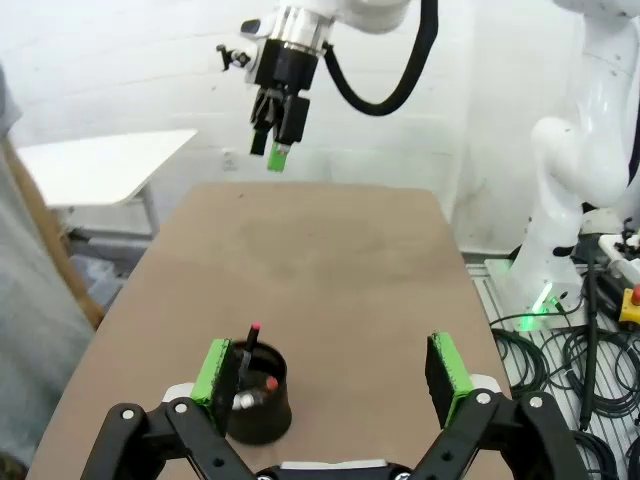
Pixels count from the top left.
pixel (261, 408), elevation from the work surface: 8.7 cm
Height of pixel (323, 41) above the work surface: 35.5 cm
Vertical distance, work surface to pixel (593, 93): 33.4 cm
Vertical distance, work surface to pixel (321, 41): 35.5 cm
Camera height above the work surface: 38.6 cm
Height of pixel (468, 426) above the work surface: 29.9 cm
